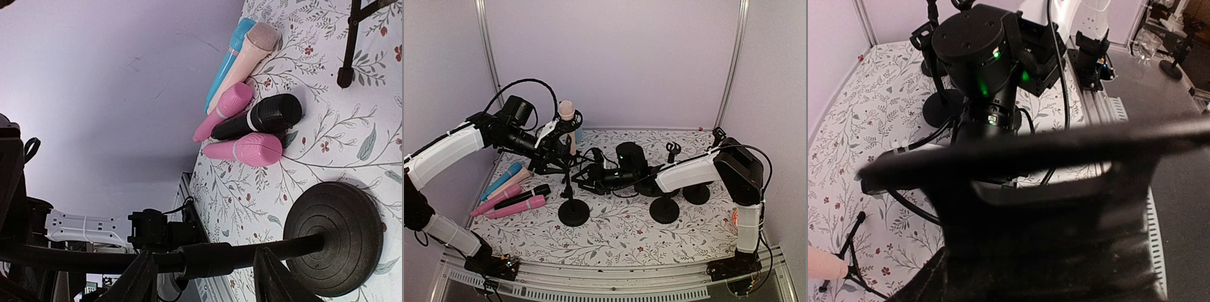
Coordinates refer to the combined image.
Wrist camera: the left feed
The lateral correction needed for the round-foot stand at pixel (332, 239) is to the right.
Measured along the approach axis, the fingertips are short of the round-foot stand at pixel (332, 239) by 4.0 cm.
